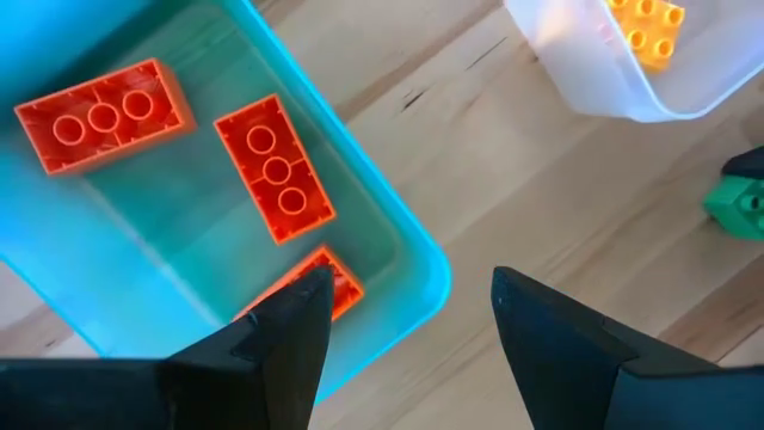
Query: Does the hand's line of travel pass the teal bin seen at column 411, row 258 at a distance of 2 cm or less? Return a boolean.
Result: False
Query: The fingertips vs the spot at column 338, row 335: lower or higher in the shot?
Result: Higher
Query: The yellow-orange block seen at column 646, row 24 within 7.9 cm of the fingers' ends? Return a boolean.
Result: False
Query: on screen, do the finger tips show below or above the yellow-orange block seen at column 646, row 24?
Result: Below
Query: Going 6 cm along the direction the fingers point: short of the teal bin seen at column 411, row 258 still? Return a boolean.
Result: True
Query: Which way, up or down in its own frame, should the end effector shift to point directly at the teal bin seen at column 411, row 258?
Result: Down
